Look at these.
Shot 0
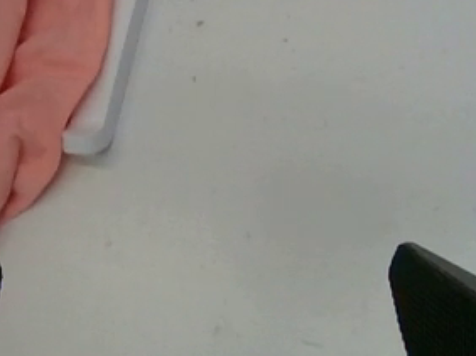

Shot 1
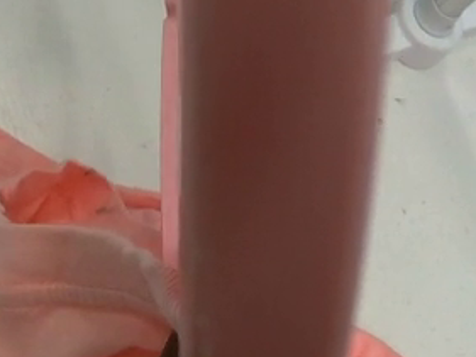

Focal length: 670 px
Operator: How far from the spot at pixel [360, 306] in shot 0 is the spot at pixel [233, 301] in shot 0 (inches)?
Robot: About 3.2 inches
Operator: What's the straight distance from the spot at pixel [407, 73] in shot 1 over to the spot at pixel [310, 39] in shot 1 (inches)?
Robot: About 19.8 inches
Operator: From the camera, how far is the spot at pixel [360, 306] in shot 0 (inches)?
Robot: About 16.4 inches
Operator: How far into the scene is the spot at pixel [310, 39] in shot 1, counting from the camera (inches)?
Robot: About 1.9 inches
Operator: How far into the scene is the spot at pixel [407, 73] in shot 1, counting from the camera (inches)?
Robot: About 20.8 inches
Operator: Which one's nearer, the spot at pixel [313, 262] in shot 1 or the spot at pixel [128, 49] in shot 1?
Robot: The spot at pixel [313, 262] in shot 1
